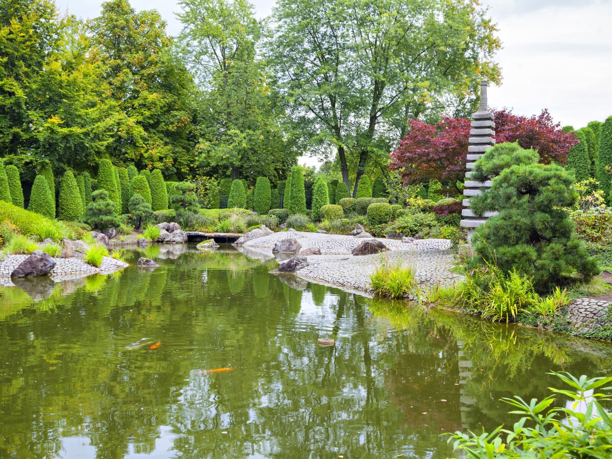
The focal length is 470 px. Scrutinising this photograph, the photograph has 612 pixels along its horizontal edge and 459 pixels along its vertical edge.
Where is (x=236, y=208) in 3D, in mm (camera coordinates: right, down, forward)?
(-3380, -1010, 23219)

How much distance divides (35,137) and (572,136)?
18.8 m

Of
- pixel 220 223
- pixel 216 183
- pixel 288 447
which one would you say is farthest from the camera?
pixel 216 183

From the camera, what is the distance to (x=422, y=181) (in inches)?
491

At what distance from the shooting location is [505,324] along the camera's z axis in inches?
251

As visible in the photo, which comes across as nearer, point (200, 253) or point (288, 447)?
point (288, 447)

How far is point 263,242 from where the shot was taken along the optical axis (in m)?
17.7

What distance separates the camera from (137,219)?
66.2 feet

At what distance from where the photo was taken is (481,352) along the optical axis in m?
5.17

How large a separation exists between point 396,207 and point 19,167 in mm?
14646

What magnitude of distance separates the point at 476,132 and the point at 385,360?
7077mm

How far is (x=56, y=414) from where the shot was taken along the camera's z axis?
11.4ft

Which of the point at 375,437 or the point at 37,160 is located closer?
the point at 375,437

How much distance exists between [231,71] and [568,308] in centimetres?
2320

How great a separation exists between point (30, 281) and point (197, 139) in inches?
805

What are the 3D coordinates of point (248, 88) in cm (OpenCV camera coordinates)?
(-319, -773, 2612)

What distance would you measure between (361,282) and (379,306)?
1.57 m

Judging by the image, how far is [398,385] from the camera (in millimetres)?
4121

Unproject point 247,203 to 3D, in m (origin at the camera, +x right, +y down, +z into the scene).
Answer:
(-3.26, -1.44, 26.48)

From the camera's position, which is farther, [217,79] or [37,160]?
[217,79]

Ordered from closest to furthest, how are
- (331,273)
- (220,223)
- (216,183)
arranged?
1. (331,273)
2. (220,223)
3. (216,183)

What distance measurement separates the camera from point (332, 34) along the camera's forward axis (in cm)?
2378

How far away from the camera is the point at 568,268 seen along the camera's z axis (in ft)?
21.0
